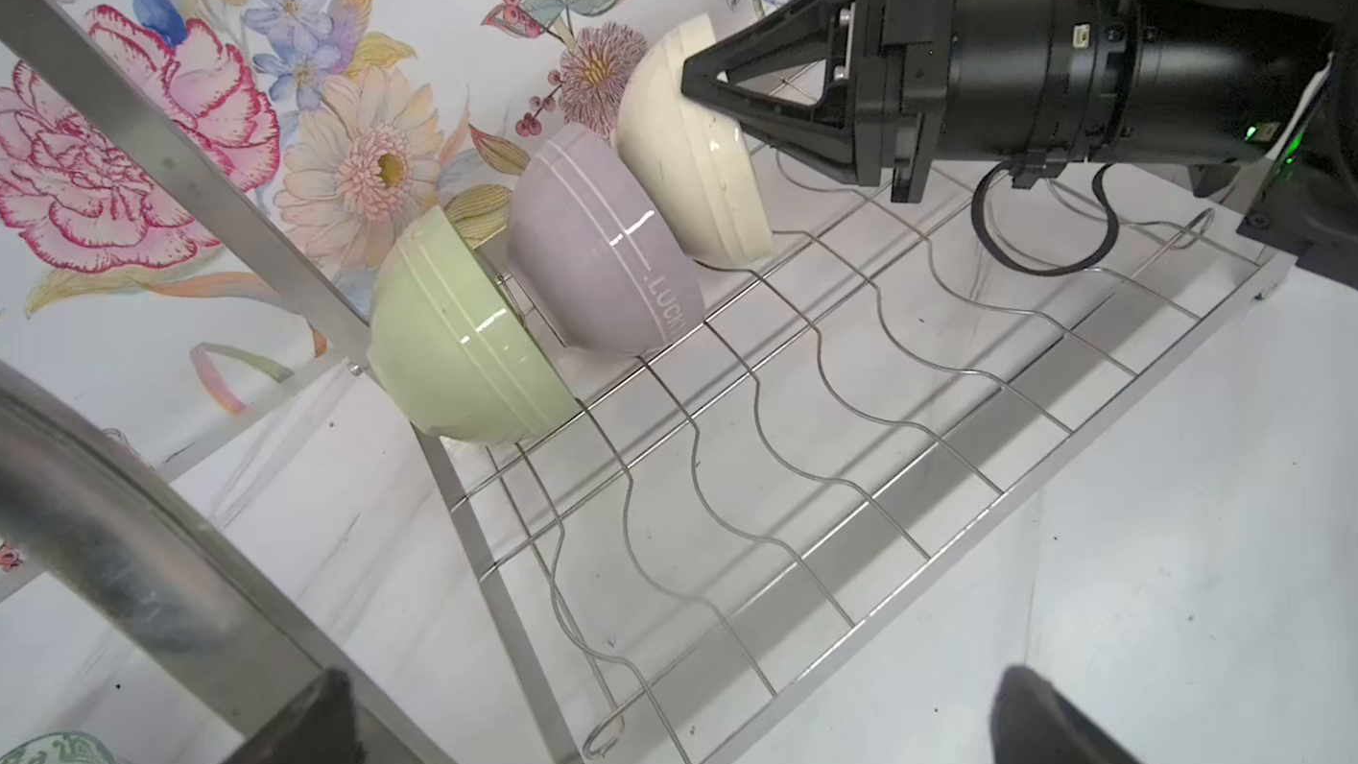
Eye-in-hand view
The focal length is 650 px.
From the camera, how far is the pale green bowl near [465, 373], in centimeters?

27.2cm

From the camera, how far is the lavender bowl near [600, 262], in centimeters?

28.1cm

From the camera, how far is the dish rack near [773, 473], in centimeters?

32.9cm

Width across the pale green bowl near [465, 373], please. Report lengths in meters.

0.094m

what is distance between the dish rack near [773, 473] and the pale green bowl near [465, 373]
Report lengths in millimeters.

157mm

